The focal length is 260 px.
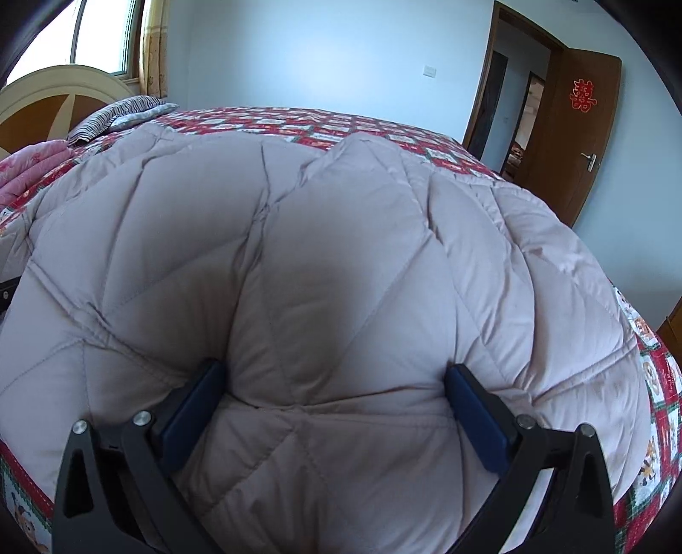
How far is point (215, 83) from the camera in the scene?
1.514 m

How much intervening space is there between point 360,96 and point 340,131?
150.6 centimetres

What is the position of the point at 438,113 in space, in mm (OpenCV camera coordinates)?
(848, -1437, 1630)

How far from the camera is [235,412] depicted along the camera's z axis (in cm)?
9.4

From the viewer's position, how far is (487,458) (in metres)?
0.062

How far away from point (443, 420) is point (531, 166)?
9.085 ft

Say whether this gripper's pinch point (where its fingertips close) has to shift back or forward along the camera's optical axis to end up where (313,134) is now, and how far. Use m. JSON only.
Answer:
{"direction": "forward", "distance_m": 0.379}

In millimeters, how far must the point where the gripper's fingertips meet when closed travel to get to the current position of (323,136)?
531

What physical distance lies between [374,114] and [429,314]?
84.81 inches

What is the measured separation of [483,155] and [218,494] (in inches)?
171.40

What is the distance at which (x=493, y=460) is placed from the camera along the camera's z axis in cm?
5.8

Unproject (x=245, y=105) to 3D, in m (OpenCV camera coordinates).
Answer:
(-0.730, -1.540, 1.675)

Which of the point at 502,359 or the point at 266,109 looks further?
the point at 266,109

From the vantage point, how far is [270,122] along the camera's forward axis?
62.5 cm

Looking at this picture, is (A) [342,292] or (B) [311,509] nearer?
(B) [311,509]

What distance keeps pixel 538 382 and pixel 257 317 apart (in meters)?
0.144

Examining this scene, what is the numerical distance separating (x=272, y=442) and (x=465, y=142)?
244.2 cm

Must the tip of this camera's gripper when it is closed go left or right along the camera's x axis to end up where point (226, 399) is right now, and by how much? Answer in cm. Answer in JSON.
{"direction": "left", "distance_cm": 4.8}

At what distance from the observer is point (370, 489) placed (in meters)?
0.073

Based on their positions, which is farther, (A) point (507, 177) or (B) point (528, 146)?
(A) point (507, 177)

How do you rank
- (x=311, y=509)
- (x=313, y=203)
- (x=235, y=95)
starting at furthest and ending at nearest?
(x=235, y=95)
(x=313, y=203)
(x=311, y=509)

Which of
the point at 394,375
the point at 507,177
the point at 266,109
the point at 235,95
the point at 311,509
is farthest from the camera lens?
the point at 507,177

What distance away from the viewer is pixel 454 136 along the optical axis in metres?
1.741

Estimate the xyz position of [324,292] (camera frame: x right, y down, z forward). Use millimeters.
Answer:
(-4, 1, 106)

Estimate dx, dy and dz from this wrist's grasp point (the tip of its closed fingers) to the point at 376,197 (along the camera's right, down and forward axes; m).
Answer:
(0.022, -0.087, 0.003)

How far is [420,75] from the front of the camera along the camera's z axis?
4.682 feet

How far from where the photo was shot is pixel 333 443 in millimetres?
84
